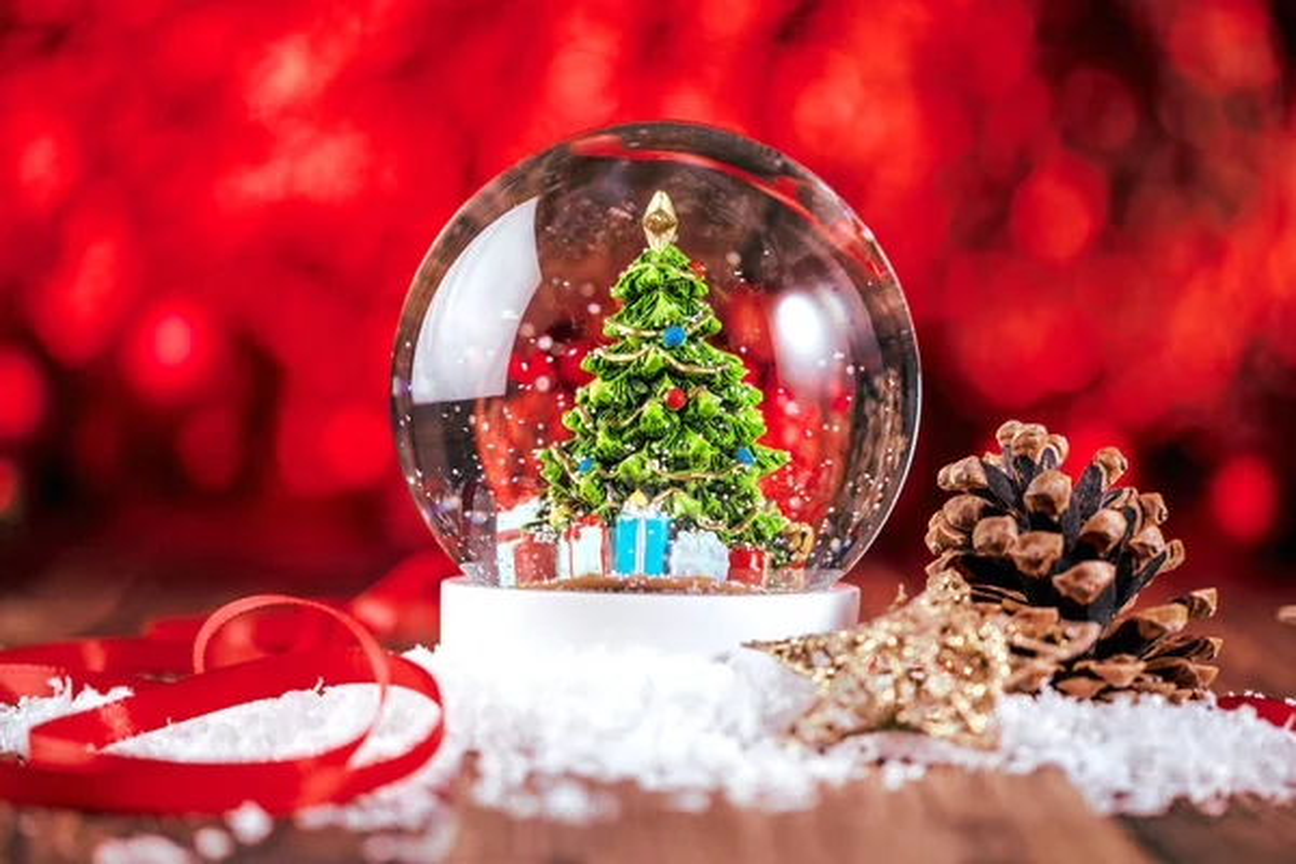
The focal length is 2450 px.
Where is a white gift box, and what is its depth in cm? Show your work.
Location: (510, 538)
Edge pixels: (500, 584), (519, 504)
Size in pixels = √((519 − 500)² + (584 − 504)²) = 82 px
Physical size ≈ 1.6 cm
Distance from the camera = focal length × physical size ÷ size in pixels = 2450 × 1.6 ÷ 82 = 47.8 cm
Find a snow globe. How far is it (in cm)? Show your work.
Location: (653, 396)
Edge pixels: (536, 642), (770, 150)
Size in pixels = √((770 − 536)² + (642 − 150)²) = 545 px
Physical size ≈ 10.5 cm
Distance from the camera = focal length × physical size ÷ size in pixels = 2450 × 10.5 ÷ 545 = 47.2 cm
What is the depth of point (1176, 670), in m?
0.445
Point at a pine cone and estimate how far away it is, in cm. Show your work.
Location: (1072, 569)
Edge pixels: (966, 459), (1195, 698)
Size in pixels = √((1195 − 966)² + (698 − 459)²) = 331 px
Physical size ≈ 6.0 cm
Distance from the camera = focal length × physical size ÷ size in pixels = 2450 × 6.0 ÷ 331 = 44.4 cm
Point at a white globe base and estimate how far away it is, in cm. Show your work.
Location: (631, 616)
Edge pixels: (441, 621), (856, 616)
Size in pixels = √((856 − 441)² + (621 − 616)²) = 415 px
Physical size ≈ 7.5 cm
Distance from the camera = focal length × physical size ÷ size in pixels = 2450 × 7.5 ÷ 415 = 44.3 cm
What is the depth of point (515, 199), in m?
0.486
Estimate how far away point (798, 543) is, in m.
0.475
